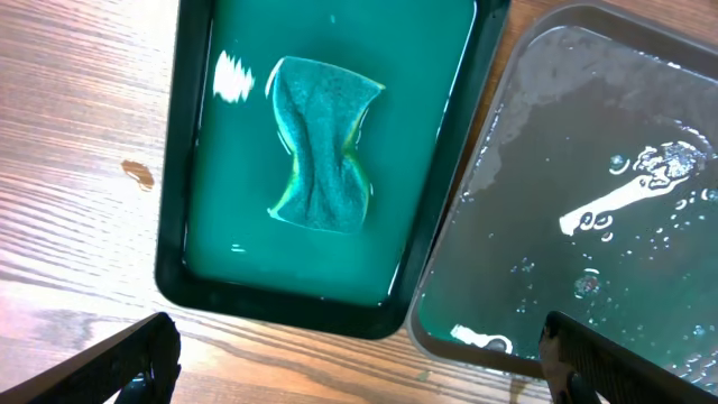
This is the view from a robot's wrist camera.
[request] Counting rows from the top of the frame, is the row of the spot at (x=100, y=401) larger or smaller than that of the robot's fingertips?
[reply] larger
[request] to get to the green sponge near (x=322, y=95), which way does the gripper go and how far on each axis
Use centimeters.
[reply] left: 2.4 cm / up: 3.2 cm / forward: 16.4 cm
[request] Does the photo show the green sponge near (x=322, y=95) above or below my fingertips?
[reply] above
